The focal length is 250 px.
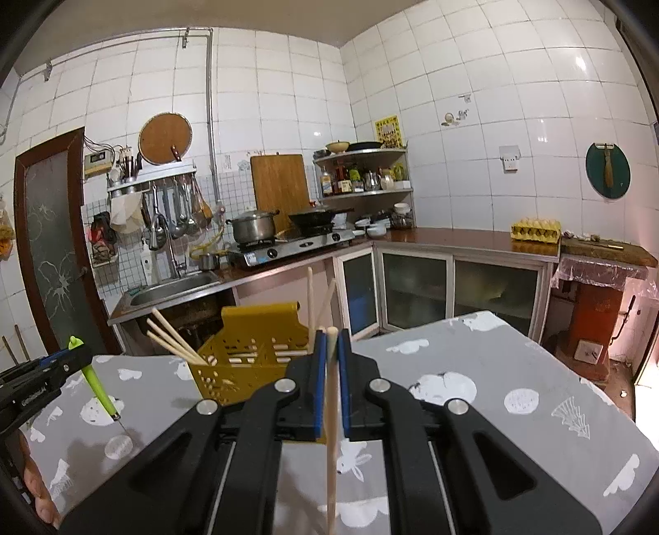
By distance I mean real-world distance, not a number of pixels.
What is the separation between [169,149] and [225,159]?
408 millimetres

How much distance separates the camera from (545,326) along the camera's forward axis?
33.64 inches

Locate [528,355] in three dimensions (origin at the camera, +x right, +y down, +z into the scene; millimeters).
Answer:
(348, 150, 327)

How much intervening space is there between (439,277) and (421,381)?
1.050 metres

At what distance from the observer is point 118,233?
110.8 cm

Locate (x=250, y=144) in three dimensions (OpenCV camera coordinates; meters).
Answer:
(-0.572, -0.898, 1.586)

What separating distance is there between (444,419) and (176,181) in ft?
5.482

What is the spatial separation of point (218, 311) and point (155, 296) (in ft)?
1.126

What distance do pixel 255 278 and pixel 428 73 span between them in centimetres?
189.0

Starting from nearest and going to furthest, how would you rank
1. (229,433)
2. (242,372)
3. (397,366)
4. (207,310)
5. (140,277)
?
(229,433)
(242,372)
(397,366)
(207,310)
(140,277)

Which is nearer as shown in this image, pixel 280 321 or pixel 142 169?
pixel 280 321

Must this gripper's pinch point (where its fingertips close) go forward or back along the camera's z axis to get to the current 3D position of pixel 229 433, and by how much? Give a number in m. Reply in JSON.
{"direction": "back", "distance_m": 0.066}

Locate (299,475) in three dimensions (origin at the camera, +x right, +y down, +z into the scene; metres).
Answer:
(-0.035, 0.234, 0.219)

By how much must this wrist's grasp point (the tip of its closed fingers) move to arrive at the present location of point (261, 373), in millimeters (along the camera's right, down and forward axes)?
(-73, 71, 114)

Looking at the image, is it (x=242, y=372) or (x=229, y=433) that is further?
(x=242, y=372)

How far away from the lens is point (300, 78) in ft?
5.653

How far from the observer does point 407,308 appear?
1569mm

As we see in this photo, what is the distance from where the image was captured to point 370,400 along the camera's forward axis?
7.5 centimetres

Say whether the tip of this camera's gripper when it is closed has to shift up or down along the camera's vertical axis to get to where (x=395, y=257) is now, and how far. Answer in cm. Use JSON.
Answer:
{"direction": "up", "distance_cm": 11.5}

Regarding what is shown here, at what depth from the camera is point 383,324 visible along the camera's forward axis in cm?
170.9

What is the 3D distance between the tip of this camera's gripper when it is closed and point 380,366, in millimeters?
309

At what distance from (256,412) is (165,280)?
158.2 centimetres

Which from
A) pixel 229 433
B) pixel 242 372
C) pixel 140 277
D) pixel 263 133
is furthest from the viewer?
pixel 263 133

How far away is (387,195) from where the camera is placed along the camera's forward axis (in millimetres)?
1997

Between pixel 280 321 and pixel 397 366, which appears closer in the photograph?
pixel 280 321

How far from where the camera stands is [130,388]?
1.165 feet

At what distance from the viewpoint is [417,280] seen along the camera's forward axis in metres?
1.438
